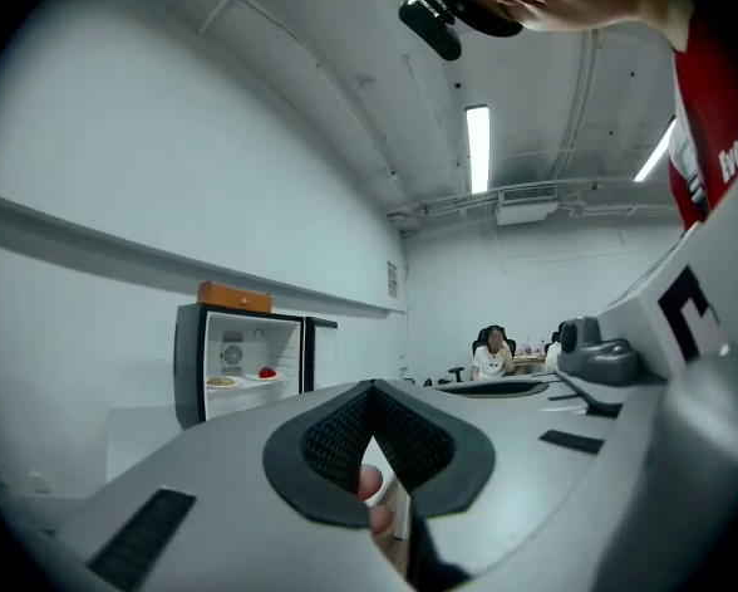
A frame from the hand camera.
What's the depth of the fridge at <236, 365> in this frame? About 68.2 centimetres from the camera.
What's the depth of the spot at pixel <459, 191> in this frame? About 249.8 centimetres from the camera.
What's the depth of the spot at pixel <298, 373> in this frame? About 73.3 centimetres from the camera.
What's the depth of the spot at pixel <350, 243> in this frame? About 200.0 centimetres from the camera.
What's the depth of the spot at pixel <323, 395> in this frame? About 9.1 centimetres from the camera.
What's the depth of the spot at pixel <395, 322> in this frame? About 314.6 centimetres from the camera.
